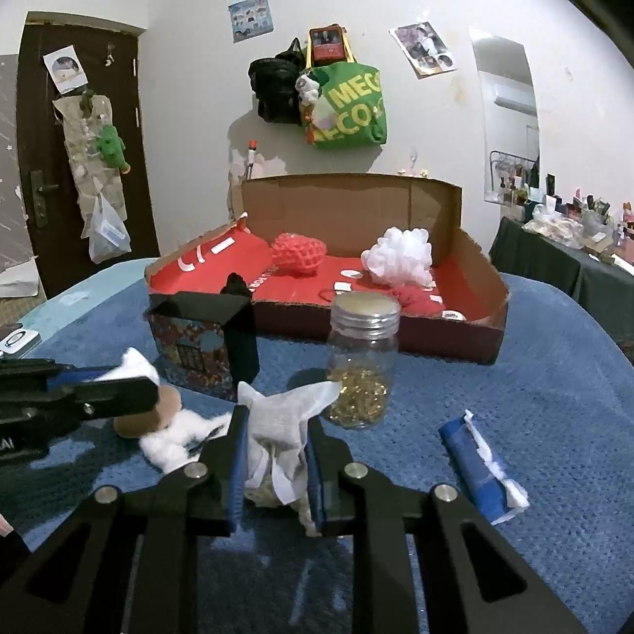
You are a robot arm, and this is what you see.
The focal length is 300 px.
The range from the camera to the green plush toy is 105.7 centimetres.
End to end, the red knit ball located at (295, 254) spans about 7.2 centimetres.
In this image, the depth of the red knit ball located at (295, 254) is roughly 37.9 centimetres.
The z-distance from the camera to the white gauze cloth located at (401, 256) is 32.3 centimetres.
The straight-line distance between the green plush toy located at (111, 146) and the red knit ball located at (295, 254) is 132.7 centimetres.
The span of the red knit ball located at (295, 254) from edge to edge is 5.1 centimetres.
